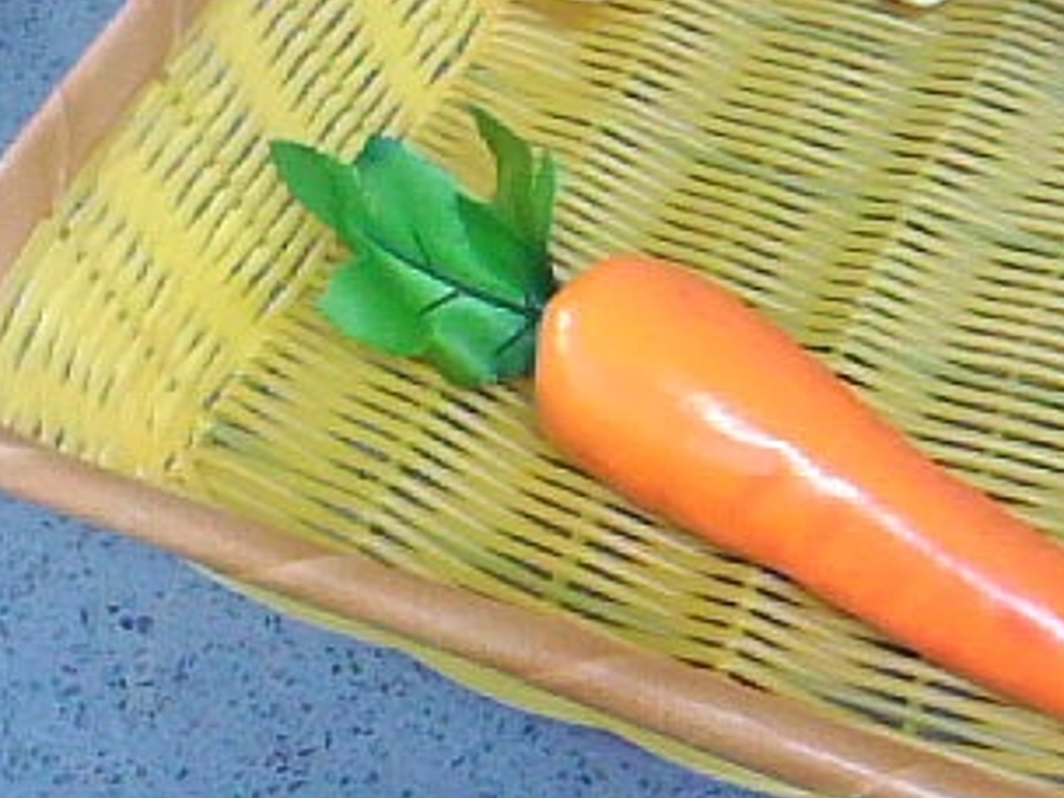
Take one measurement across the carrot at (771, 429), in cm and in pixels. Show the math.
Real size ≈ 3.8 cm
Edges: (707, 537), (815, 357)
Apparent size = √((815 − 707)² + (537 − 357)²) = 210 px
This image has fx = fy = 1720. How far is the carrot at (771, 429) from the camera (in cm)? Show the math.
Distance from the camera = focal length × real size / apparent size = 1720 × 3.8 / 210 = 31.1 cm
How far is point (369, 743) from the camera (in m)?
0.31
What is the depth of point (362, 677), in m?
0.32
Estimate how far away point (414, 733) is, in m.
0.32
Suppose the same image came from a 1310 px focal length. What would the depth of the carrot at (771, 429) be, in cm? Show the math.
Distance from the camera = focal length × real size / apparent size = 1310 × 3.8 / 210 = 23.7 cm
